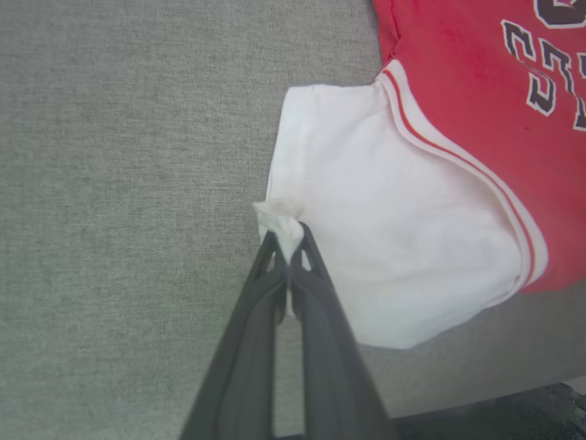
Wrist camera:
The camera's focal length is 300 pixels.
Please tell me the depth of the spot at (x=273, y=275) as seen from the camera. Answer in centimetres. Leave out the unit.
7.9
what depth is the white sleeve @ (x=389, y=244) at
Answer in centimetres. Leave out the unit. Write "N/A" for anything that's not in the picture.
14.1
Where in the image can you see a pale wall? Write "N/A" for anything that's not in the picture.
N/A
